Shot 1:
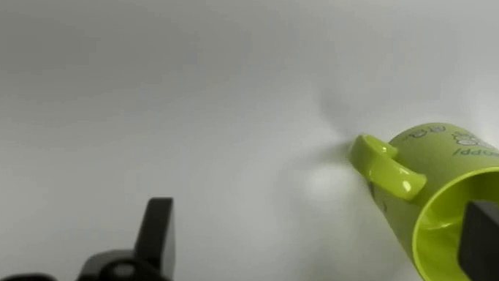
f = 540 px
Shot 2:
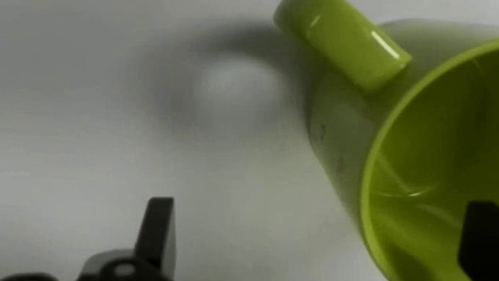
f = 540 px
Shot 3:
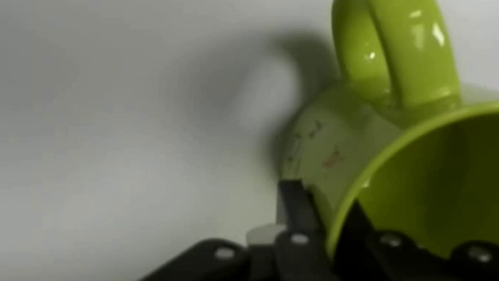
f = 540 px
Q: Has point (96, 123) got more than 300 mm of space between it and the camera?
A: no
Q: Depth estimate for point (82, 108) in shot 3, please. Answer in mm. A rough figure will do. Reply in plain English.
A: Along the camera's viewing axis, point (82, 108) in shot 3 is 209 mm out.
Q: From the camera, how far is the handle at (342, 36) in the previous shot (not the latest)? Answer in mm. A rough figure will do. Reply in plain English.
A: The distance between the lens and the handle at (342, 36) in the previous shot (not the latest) is 169 mm.
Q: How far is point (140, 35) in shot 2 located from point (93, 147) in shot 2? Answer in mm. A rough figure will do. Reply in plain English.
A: Straight-line distance, point (140, 35) in shot 2 to point (93, 147) in shot 2: 55 mm.
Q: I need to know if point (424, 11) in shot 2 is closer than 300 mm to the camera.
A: yes
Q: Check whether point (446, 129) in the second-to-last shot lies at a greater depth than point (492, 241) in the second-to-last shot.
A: yes
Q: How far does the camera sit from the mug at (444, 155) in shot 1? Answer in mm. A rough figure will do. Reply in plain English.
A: The camera sees the mug at (444, 155) in shot 1 at a depth of 329 mm.
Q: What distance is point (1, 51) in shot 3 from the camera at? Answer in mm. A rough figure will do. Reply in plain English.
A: Point (1, 51) in shot 3 lies at roughly 199 mm from the camera.
